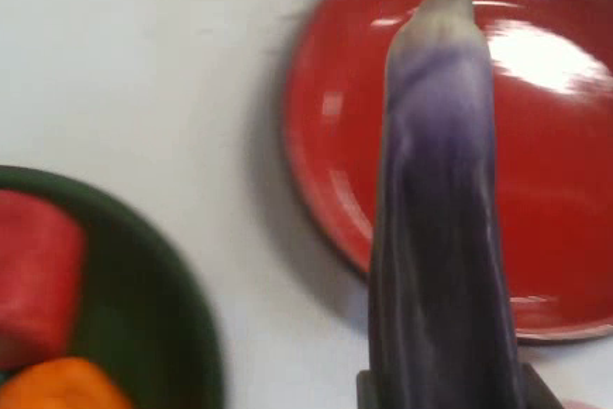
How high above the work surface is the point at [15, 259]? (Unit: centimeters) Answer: 6.1 cm
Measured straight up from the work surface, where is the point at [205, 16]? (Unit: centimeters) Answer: 0.0 cm
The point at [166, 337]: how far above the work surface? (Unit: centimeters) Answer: 1.6 cm
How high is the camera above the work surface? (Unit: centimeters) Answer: 39.2 cm
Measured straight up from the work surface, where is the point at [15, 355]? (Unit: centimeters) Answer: 3.1 cm
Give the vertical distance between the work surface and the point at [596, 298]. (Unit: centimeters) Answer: 1.6 cm
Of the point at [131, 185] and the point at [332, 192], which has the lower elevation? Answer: the point at [131, 185]
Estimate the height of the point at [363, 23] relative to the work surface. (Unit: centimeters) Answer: 1.8 cm
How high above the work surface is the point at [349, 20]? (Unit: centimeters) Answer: 2.3 cm
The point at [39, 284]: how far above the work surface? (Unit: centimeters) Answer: 5.8 cm
